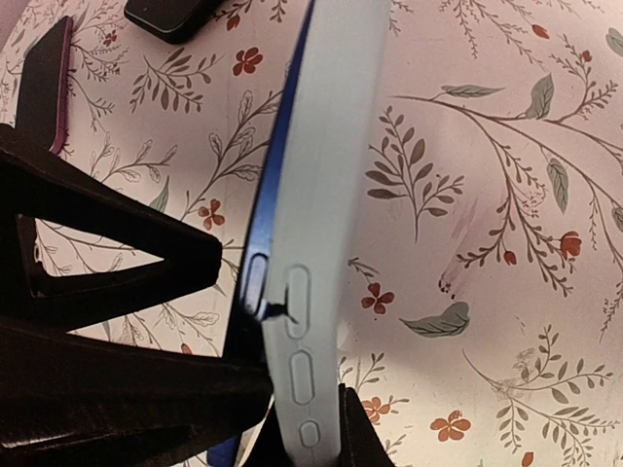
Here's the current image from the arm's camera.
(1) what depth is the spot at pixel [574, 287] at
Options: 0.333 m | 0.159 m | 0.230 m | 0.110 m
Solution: 0.110 m
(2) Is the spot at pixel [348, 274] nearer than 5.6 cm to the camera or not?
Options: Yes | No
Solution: No
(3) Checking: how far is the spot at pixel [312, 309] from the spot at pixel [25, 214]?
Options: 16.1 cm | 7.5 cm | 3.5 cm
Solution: 7.5 cm
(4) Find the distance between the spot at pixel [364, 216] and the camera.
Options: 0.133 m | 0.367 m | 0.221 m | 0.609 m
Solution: 0.133 m
